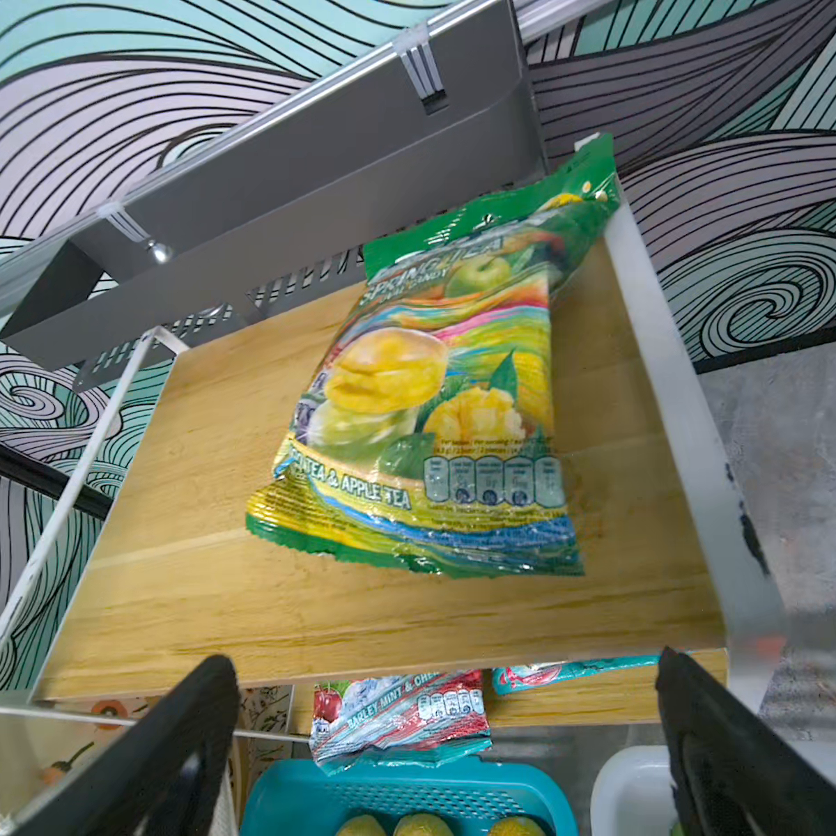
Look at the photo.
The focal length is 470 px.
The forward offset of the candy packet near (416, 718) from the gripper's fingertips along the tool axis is 0.110 m.
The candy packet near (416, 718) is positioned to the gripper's left.
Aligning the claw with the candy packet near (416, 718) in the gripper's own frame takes 0.012 m to the left and 0.189 m down.
